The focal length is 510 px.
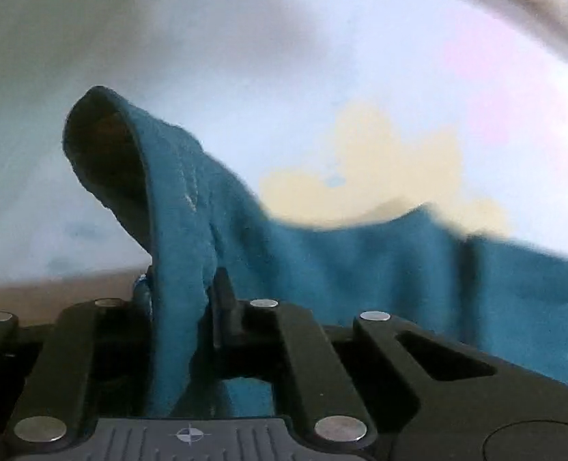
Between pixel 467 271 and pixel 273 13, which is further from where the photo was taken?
pixel 273 13

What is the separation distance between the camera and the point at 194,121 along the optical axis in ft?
1.223

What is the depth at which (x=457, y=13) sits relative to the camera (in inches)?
25.89

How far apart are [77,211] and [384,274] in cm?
19.6

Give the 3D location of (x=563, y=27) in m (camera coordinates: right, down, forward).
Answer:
(0.533, -0.343, 0.802)

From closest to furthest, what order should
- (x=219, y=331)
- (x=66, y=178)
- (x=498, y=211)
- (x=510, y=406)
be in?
(x=510, y=406) < (x=219, y=331) < (x=66, y=178) < (x=498, y=211)

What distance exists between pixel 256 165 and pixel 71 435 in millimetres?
322

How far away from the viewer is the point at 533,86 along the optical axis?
0.631 meters

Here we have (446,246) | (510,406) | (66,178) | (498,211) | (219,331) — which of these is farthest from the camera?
(498,211)

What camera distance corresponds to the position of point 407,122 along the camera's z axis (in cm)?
47.0

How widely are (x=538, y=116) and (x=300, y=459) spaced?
0.639 m

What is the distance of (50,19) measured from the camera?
1.225ft

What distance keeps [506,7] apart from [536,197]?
43.8cm

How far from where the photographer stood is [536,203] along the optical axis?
0.489 m

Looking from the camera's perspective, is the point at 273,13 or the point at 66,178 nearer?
the point at 66,178

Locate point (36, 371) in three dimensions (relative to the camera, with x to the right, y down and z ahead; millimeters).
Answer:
(-38, 23, 73)

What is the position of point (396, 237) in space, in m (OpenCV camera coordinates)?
(0.077, 0.006, 0.349)

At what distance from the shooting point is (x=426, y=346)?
9.3 centimetres

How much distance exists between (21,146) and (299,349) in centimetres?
28.7

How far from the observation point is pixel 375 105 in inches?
18.32

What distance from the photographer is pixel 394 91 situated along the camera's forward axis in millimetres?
490

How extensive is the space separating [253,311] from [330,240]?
0.731 ft

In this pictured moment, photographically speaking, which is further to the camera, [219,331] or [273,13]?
[273,13]
